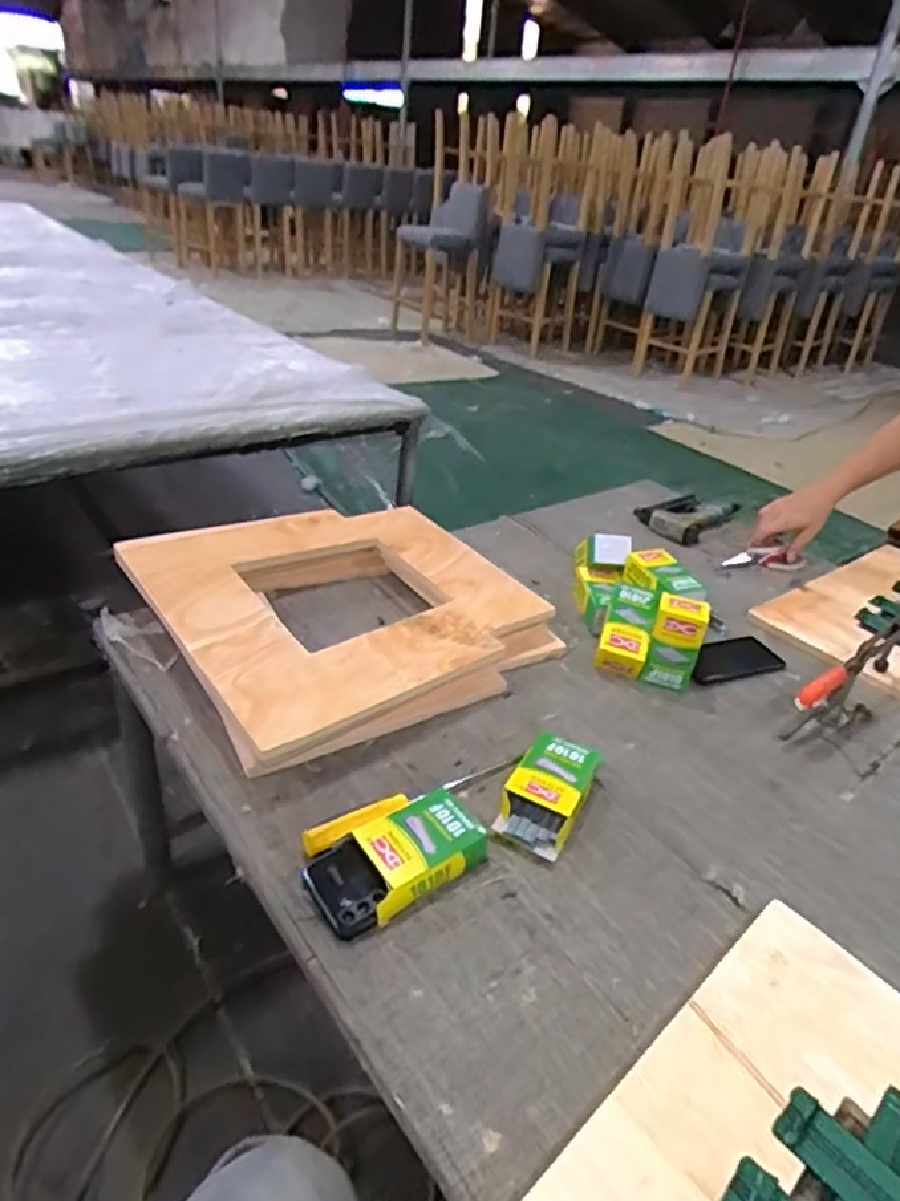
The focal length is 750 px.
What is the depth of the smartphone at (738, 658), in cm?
112.3
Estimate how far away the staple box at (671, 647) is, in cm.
102.6
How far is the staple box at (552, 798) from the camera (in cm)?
81.3
